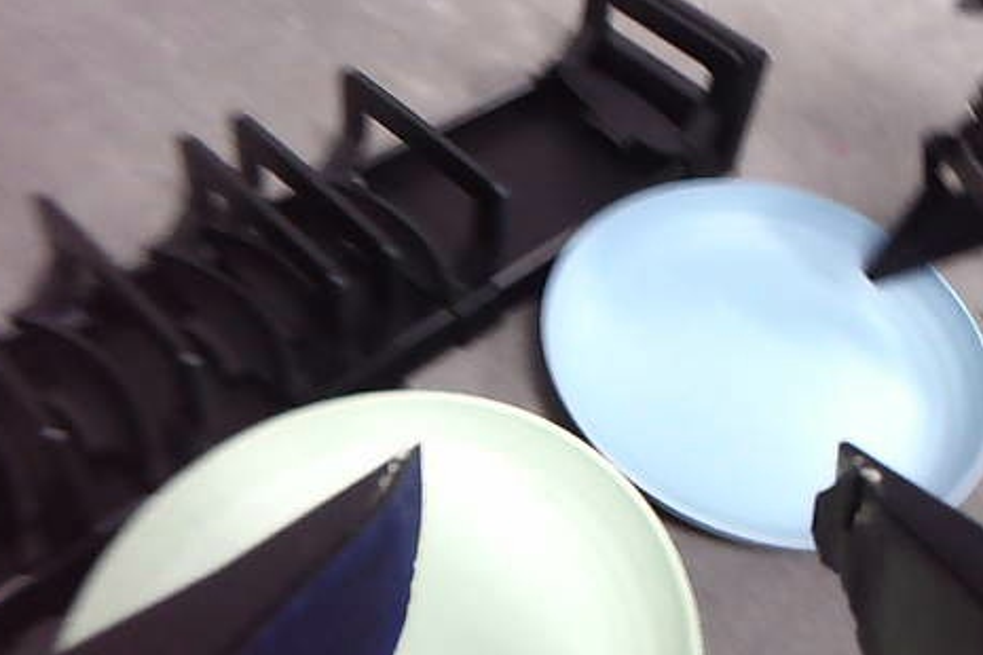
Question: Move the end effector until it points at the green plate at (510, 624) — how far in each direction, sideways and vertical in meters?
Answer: 0.043 m left; 0.164 m down

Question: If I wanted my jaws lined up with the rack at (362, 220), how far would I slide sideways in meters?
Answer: 0.105 m left

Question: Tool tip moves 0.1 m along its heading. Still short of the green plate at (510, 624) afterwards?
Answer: yes

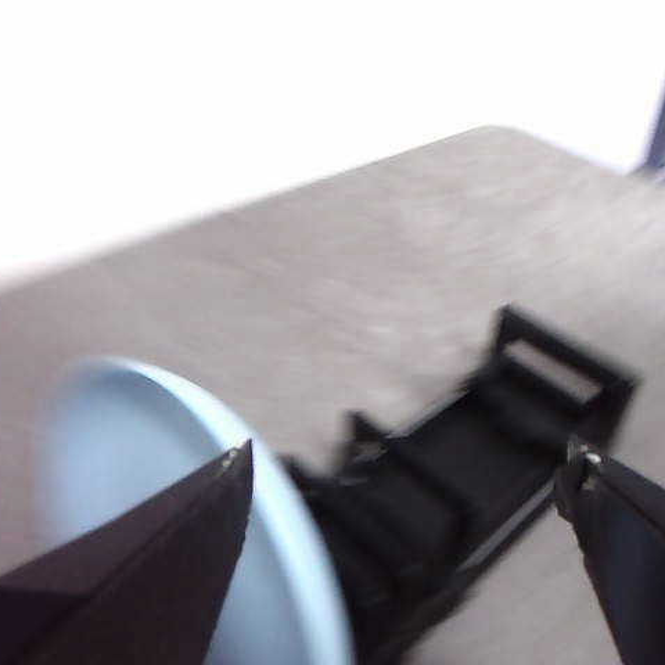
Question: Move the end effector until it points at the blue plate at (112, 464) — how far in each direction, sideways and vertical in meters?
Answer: 0.144 m left; 0.095 m down

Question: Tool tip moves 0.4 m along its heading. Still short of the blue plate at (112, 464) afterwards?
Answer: no

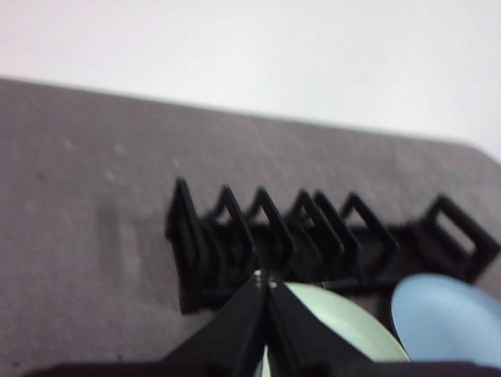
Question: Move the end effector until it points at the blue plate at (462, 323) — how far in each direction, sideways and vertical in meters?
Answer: 0.231 m right; 0.225 m down

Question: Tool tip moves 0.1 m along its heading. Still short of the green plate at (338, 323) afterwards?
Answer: yes

